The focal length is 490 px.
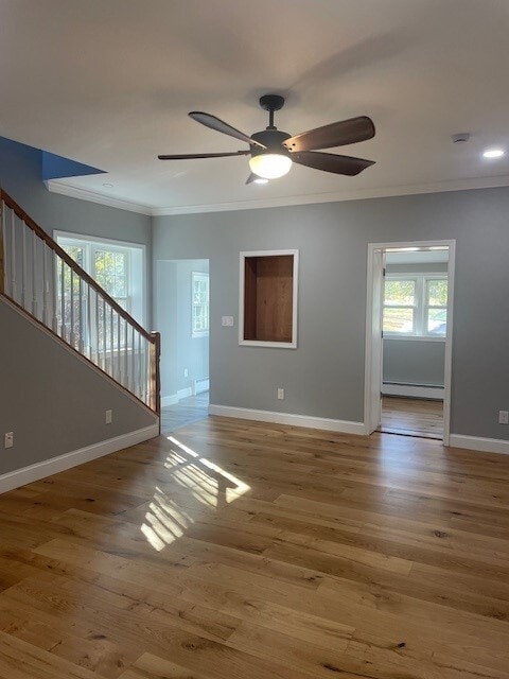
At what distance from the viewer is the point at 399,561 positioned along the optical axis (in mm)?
2744

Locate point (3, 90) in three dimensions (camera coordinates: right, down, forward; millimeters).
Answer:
(-1428, -1416, 2779)

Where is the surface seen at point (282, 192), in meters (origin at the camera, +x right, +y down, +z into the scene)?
(0.31, -1.61, 5.36)

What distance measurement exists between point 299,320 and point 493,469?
250cm

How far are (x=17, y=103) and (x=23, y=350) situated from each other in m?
1.73

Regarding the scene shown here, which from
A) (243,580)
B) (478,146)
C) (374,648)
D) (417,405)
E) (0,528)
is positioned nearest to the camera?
(374,648)

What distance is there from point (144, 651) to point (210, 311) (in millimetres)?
4555

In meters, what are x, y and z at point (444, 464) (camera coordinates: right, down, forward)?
(1.74, 1.14, 4.46)

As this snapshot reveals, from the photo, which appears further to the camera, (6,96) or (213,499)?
(213,499)

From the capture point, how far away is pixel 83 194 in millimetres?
5449

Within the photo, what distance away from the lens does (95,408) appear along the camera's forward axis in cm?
448

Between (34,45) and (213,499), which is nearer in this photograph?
(34,45)

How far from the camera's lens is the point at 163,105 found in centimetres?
297

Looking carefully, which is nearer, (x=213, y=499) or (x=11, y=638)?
(x=11, y=638)

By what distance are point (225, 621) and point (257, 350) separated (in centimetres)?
394

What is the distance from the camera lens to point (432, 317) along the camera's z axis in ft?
26.5

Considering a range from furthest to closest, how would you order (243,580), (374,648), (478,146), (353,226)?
(353,226) > (478,146) > (243,580) > (374,648)

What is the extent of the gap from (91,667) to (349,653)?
3.39ft

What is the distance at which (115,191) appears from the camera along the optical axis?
215 inches

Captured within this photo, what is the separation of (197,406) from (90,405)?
2.60 metres

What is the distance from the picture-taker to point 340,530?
10.2 ft

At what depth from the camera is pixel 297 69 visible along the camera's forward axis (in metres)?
2.48

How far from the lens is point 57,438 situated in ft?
13.4
